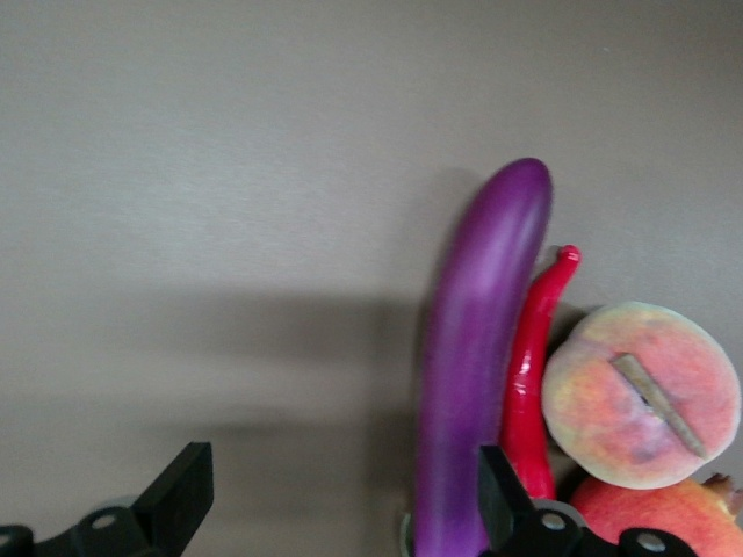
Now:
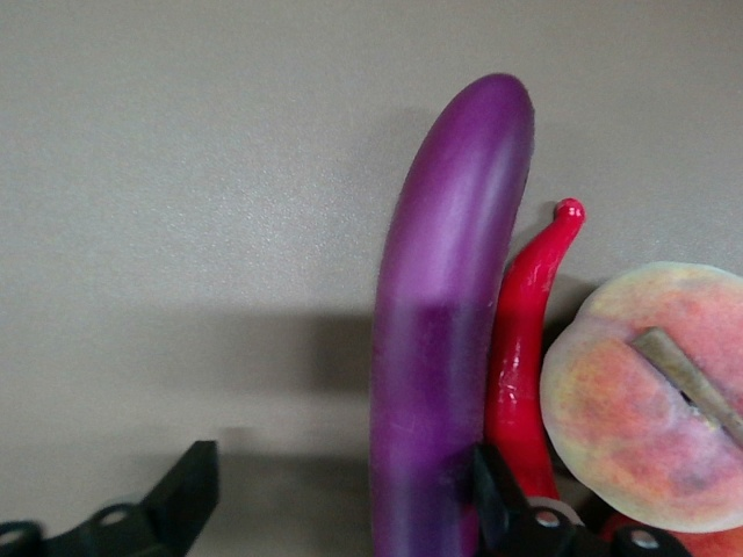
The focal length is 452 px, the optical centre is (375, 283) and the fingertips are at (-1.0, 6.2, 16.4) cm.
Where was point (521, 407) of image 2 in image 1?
[529, 401]
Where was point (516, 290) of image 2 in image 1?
[527, 314]
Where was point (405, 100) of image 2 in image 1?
[454, 163]
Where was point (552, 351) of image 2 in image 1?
[552, 361]
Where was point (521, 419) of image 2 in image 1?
[528, 409]
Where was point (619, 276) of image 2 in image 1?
[604, 311]
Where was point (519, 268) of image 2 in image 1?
[531, 297]
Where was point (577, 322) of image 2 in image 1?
[572, 341]
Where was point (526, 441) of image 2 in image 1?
[531, 426]
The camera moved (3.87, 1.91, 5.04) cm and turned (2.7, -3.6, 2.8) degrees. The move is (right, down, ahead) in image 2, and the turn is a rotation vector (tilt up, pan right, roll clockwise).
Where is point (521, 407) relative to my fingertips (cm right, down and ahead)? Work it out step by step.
In image 1: (529, 401)
Lens distortion: small
Corrected for the turn = (529, 401) rotated by (-2.7, 3.6, -2.8) degrees = (570, 419)
Disparity in x = 570 - 521 = 49 px
Pixels from centre = 570 - 375 = 195 px
Depth = (focal length * move right - pixels from centre * move ahead) / disparity = (452 * 3.87 - 195 * 5.04) / 49 = (1749.24 - 982.8) / 49 = 766.44 / 49 = 15.6 cm
Right of the camera = (x - centre x) * depth / focal length = (521 - 375) * 15.6 / 452 = 5.0 cm
Down from the camera = (y - centre y) * depth / focal length = (407 - 283) * 15.6 / 452 = 4.3 cm
Offset = (right, down, depth) - fingertips = (5.0, 4.3, 15.6) - (-1.0, 6.2, 16.4) = (6.0, -1.9, -0.8) cm
Between the fingers? no
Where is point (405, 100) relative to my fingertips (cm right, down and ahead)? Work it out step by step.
In image 1: (454, 163)
Lens distortion: small
Corrected for the turn = (454, 163) rotated by (-2.7, 3.6, -2.8) degrees = (477, 180)
Disparity in y = 180 - 100 = 80 px
Pixels from centre = 180 - 283 = -103 px
Depth = (focal length * move down - pixels from centre * move ahead) / disparity = (452 * 1.91 - (-103) * 5.04) / 80 = (863.32 - (-519.12)) / 80 = 1382.44 / 80 = 17.3 cm
Right of the camera = (x - centre x) * depth / focal length = (405 - 375) * 17.3 / 452 = 1.1 cm
Down from the camera = (y - centre y) * depth / focal length = (100 - 283) * 17.3 / 452 = -7.0 cm
Offset = (right, down, depth) - fingertips = (1.1, -7.0, 17.3) - (-1.0, 6.2, 16.4) = (2.1, -13.2, 0.9) cm
Between the fingers? no
